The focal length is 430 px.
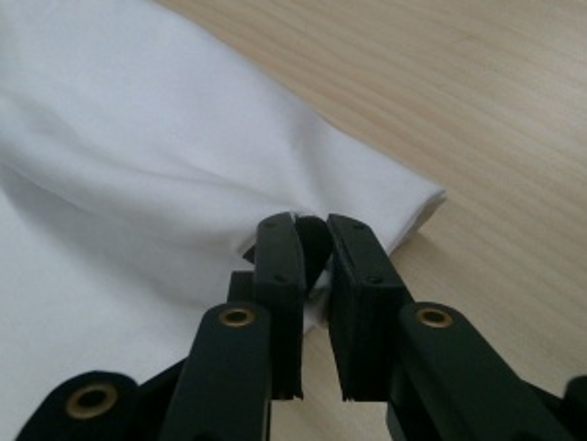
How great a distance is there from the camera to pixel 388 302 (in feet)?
0.252

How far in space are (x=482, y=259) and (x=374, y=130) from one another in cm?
8.3

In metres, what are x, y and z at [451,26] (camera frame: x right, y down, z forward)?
(0.094, -0.117, 0.260)

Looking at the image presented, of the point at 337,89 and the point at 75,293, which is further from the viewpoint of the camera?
the point at 337,89

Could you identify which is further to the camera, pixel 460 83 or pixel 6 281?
pixel 460 83

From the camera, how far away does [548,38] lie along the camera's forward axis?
249 mm

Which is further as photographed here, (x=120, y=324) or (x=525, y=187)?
(x=525, y=187)

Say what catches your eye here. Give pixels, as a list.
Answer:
- cloth [98, 134]

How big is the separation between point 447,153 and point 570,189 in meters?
0.055

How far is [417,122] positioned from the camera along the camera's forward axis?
22.3 centimetres

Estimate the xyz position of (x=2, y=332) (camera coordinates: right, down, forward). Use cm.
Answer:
(-12.5, 4.8, 17.5)

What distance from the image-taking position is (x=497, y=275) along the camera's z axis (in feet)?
0.586

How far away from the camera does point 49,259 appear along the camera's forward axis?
19.1 cm

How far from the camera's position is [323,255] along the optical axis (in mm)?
95

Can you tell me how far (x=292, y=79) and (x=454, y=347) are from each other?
0.208 metres

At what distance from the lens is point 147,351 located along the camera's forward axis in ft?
0.549

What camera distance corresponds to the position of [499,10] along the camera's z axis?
265mm

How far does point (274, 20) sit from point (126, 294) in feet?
0.649
